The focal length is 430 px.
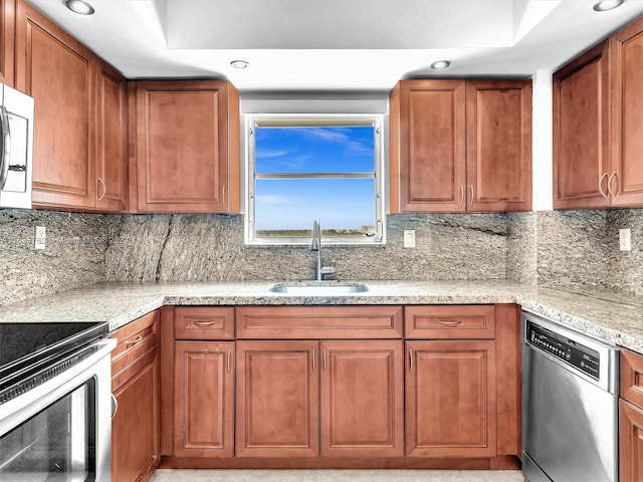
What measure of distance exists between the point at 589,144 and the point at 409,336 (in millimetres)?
1269

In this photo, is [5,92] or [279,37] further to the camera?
[279,37]

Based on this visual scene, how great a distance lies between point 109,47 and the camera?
2045 millimetres

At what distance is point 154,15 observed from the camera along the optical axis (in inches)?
75.7

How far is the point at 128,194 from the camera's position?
2.43 meters

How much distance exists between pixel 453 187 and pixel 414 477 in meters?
1.52

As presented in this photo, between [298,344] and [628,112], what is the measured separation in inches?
69.7

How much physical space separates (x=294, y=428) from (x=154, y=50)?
1.94 metres

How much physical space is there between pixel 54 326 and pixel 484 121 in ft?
7.48

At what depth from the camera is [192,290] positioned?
7.45 ft

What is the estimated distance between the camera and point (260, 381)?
6.82ft

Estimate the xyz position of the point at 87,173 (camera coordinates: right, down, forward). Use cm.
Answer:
(-111, -32, 205)

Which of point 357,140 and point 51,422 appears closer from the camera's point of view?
point 51,422

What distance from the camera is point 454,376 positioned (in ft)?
6.79

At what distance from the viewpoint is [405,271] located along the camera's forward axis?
9.04 feet

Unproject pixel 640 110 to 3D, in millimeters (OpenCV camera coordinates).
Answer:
(1302, -531, 1759)

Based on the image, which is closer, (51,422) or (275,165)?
(51,422)

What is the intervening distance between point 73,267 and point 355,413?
172 cm

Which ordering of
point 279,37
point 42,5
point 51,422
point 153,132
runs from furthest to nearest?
1. point 153,132
2. point 279,37
3. point 42,5
4. point 51,422

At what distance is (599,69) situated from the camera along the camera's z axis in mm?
1987

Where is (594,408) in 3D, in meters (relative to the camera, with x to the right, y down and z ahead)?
(0.94, 0.57, 1.48)

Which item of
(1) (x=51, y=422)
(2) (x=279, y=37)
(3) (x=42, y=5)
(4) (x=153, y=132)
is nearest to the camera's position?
(1) (x=51, y=422)

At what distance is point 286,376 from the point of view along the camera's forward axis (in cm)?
208
